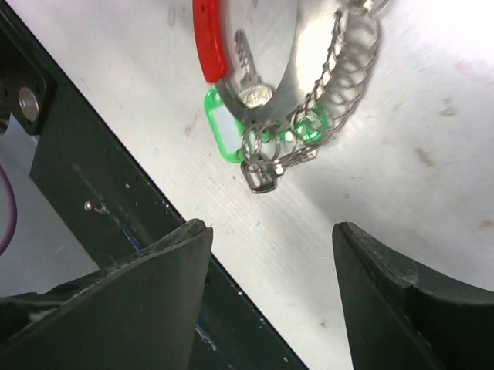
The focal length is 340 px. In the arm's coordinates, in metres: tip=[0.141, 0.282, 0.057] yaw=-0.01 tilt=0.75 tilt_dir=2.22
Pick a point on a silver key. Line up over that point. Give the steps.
Silver key: at (255, 94)
Going straight down, the gripper lands at: (317, 191)
Gap right in the image ≈ -0.042 m
Gap up in the image ≈ 0.054 m
Image right, in the arm's axes = (cos(yaw), sin(yaw)) = (cos(-0.01), sin(-0.01)) = (1.000, -0.010)
Image up, in the arm's axes = (-sin(yaw), cos(yaw)) = (0.010, 1.000)
Move = gap right × image right + gap up × image up = -0.042 × (1.000, -0.010) + 0.054 × (0.010, 1.000) = (-0.041, 0.054) m
New position = tip + move = (0.141, 0.282) + (-0.041, 0.054) = (0.100, 0.336) m
Distance to move = √((-0.041)² + 0.054²) = 0.068 m
Lined up before moving (within 0.02 m)? 0.068 ≥ 0.02, so no
